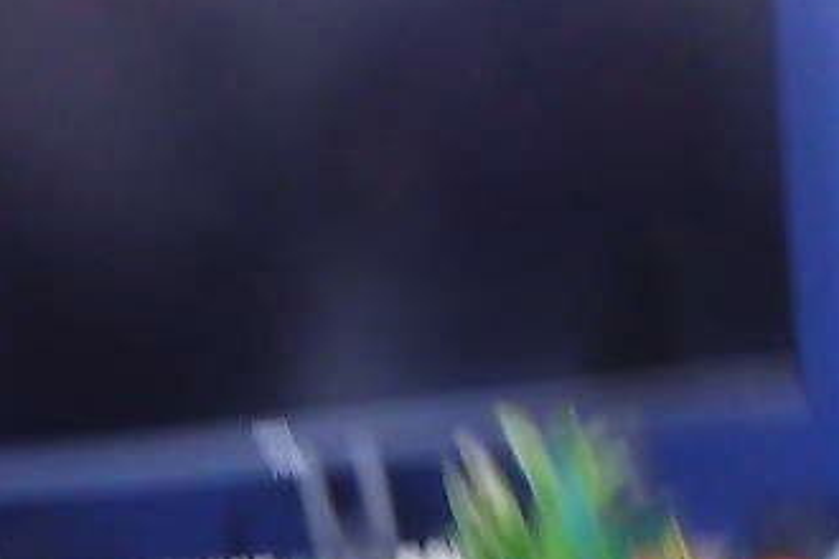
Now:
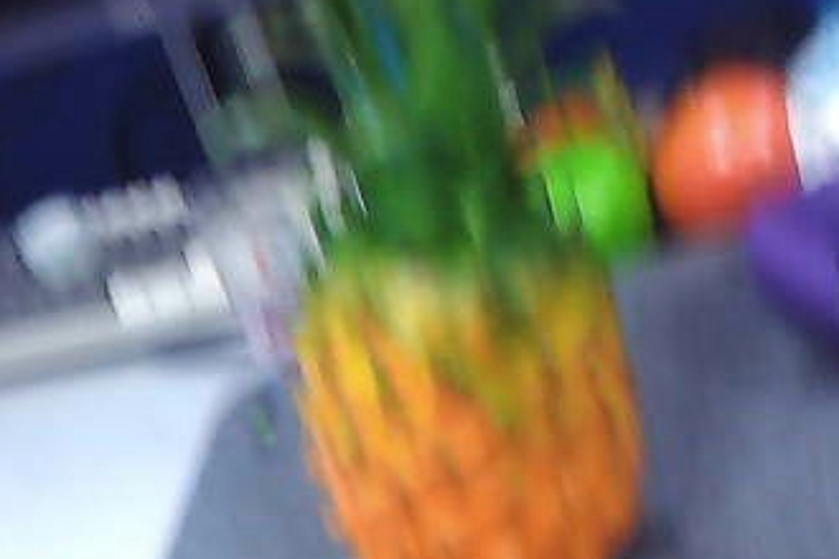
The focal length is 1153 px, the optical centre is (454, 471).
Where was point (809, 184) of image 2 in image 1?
out of view
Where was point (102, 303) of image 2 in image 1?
out of view
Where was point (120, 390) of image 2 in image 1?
out of view
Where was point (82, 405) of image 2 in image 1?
out of view
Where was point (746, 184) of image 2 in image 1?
out of view
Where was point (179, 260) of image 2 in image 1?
out of view
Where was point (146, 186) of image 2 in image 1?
out of view
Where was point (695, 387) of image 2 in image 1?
out of view
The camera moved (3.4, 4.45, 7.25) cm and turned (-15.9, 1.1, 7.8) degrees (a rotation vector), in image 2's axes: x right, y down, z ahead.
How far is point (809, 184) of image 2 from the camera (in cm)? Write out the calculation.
Same point in image 1: out of view, so can't triangulate
Depth by eye ≈ 43.8 cm
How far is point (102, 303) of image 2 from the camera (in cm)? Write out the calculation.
Same point in image 1: out of view, so can't triangulate
Depth by eye ≈ 68.2 cm
